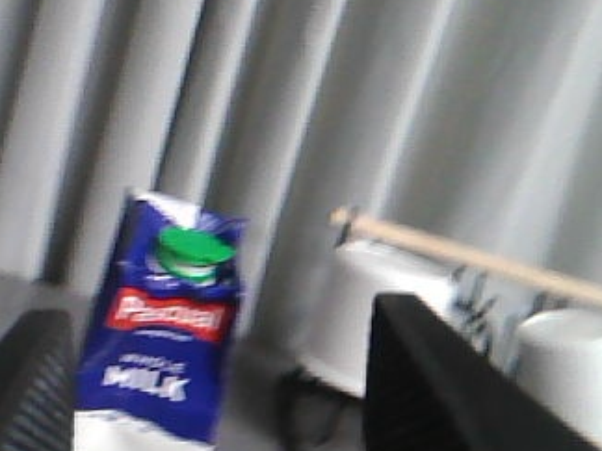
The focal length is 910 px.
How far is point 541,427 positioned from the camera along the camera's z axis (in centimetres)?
8.8

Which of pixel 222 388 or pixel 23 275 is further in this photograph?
pixel 23 275

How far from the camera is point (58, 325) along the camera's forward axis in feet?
0.36

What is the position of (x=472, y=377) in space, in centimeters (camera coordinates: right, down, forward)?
(1.7, 1.5, 9.7)

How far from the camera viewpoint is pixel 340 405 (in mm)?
760

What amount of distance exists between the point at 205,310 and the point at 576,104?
1.678 feet

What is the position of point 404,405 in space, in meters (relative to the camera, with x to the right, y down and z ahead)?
(0.011, 0.019, 0.103)

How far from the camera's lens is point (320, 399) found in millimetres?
768

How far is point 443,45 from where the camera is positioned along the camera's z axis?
0.82m

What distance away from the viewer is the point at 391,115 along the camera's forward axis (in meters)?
0.82

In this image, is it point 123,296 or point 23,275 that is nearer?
point 123,296

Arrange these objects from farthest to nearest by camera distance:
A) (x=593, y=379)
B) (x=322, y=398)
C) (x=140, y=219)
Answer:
(x=322, y=398), (x=593, y=379), (x=140, y=219)

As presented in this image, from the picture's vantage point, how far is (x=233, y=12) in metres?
0.78

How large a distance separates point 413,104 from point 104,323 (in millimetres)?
468

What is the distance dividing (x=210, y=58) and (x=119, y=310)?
42.1 centimetres

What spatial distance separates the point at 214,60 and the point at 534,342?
0.35 metres

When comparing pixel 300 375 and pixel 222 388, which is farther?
pixel 300 375

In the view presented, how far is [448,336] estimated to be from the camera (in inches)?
4.18

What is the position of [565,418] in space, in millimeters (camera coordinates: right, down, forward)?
(178, 129, 653)

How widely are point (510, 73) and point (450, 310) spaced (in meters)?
0.27

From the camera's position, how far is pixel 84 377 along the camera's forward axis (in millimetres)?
418

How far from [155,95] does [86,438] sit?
0.41 metres

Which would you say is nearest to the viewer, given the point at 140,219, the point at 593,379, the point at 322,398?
the point at 140,219
